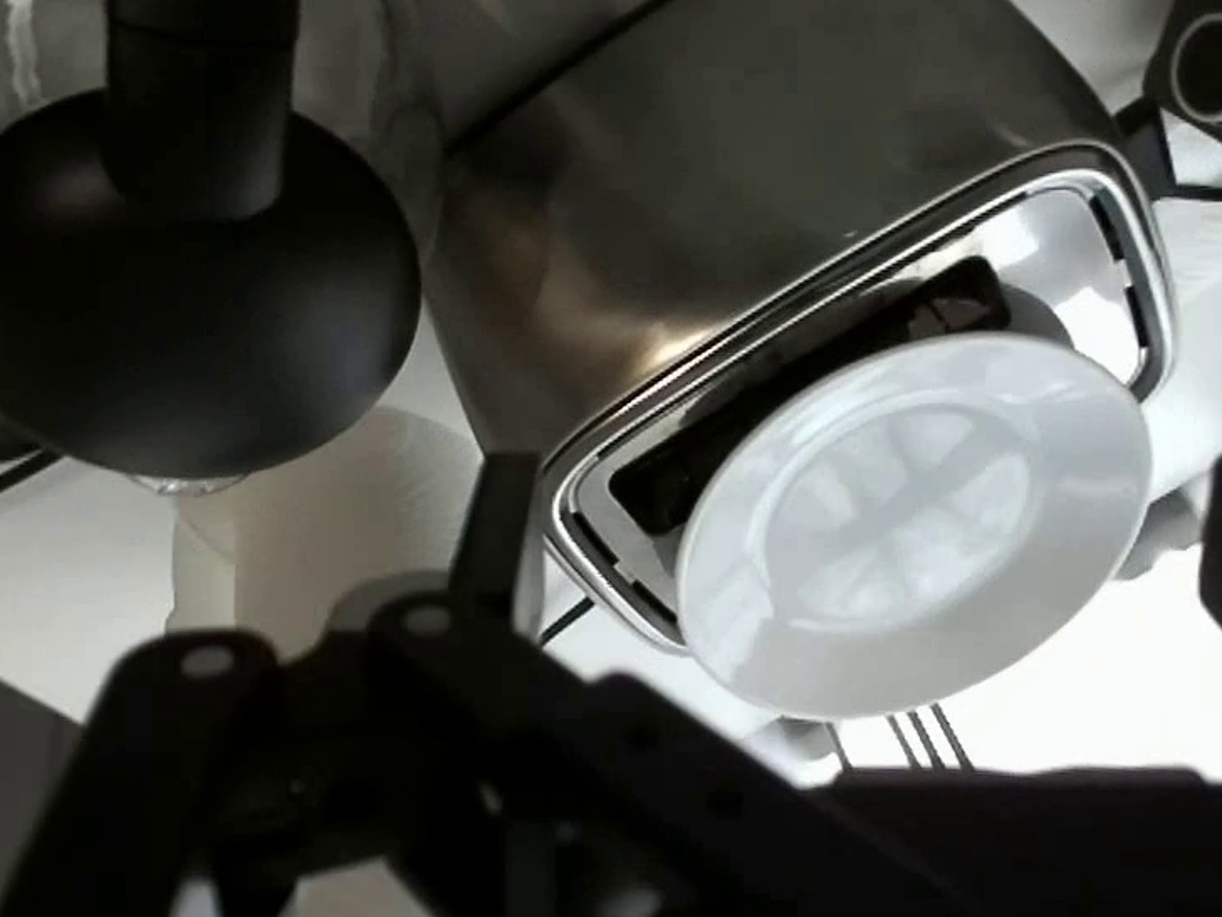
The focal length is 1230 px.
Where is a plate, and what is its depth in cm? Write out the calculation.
Position in the image: (912, 526)
Edges: (690, 652), (1135, 398)
Span in the image = √((1135 - 690)² + (652 - 398)²) = 512 px
True span ≈ 17.0 cm
Distance from the camera = focal length × true span / span in the image = 1230 × 17.0 / 512 = 40.8 cm
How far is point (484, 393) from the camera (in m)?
0.430
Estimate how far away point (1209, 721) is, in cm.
76.3
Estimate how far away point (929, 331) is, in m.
0.392
